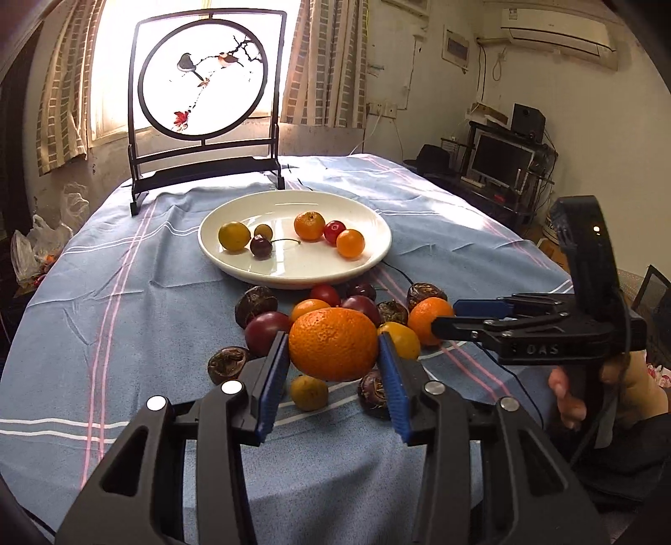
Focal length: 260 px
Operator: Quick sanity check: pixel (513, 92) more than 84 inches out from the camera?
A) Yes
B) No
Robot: B
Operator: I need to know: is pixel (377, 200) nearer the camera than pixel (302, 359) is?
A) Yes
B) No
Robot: B
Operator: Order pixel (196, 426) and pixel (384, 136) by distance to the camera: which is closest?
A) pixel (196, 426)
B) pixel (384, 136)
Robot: A
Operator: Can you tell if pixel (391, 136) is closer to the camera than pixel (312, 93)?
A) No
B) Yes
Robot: A
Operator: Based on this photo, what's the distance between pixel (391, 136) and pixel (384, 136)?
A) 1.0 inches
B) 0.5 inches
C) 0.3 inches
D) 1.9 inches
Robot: D
